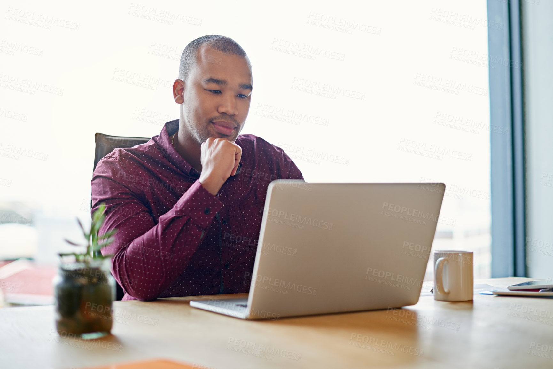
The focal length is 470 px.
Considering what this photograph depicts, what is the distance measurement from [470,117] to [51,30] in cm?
224

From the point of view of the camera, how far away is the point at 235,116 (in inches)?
57.5

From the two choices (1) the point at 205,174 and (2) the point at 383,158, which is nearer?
(1) the point at 205,174

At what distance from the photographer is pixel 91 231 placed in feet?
2.26

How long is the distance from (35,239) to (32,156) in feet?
1.32

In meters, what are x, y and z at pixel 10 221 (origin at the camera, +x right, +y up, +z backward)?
(-1.15, -0.16, -2.04)

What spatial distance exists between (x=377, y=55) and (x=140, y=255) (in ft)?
6.75

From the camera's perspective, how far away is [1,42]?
1942 millimetres

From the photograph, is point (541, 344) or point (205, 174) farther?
point (205, 174)

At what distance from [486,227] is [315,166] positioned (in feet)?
3.72

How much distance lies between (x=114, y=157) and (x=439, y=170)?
6.55 ft

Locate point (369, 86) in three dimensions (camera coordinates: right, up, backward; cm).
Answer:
(52, 55, -264)

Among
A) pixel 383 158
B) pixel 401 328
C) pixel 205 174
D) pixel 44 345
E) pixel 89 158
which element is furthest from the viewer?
pixel 383 158

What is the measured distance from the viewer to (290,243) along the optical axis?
0.75m

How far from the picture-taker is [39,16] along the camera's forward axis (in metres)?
2.02

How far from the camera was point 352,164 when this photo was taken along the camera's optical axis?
2596 millimetres

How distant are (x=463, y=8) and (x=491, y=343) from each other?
2572 mm

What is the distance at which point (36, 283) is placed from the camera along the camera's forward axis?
248 cm

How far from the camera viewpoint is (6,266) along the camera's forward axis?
2.17 meters

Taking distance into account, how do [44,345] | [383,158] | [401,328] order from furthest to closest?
1. [383,158]
2. [401,328]
3. [44,345]

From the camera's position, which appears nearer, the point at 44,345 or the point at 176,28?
the point at 44,345

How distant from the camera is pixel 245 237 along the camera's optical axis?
1.42m

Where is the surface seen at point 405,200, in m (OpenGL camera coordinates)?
(0.23, -0.03, -0.84)
